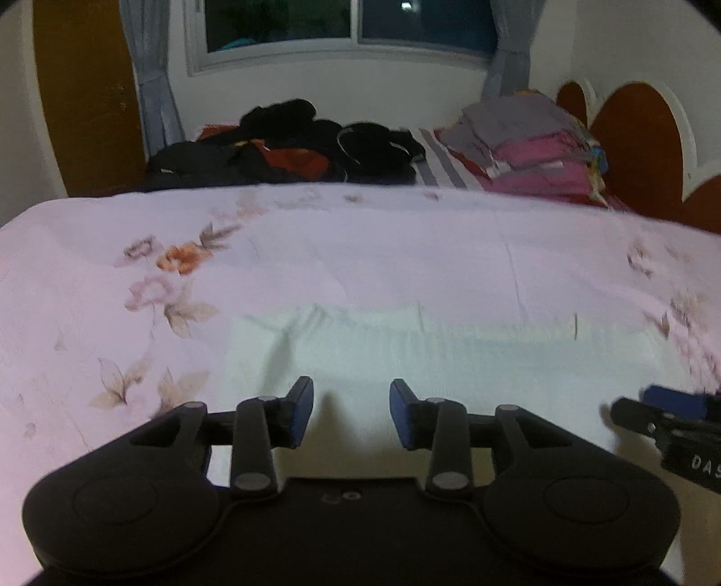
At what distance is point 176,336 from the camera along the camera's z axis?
23.2 cm

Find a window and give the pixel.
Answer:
(352, 22)

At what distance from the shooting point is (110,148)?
1.46 m

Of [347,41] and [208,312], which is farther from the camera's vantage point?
[347,41]

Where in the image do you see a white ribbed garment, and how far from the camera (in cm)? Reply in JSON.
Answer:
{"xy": [405, 355], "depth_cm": 22.7}

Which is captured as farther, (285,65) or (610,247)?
(285,65)

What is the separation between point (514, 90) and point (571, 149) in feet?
2.12

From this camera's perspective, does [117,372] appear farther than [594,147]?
No

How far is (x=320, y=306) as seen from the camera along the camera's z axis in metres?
0.26

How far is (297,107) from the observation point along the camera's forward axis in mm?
1164

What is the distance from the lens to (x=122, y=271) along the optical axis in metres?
0.28

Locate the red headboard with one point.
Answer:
(639, 135)

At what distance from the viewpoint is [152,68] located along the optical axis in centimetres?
114.3

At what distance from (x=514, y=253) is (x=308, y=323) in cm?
22.2

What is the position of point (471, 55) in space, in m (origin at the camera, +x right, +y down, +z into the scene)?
(0.630, -1.322, 1.329)

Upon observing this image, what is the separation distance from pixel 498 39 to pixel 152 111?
182.6 centimetres

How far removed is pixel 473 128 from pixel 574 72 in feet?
2.69

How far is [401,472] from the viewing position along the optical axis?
170mm

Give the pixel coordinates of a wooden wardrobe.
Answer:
(85,99)

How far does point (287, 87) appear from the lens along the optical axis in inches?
56.11

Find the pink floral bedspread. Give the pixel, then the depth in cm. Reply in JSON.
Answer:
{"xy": [315, 252], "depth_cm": 30.6}

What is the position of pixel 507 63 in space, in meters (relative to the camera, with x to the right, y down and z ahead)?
(0.790, -1.233, 1.245)
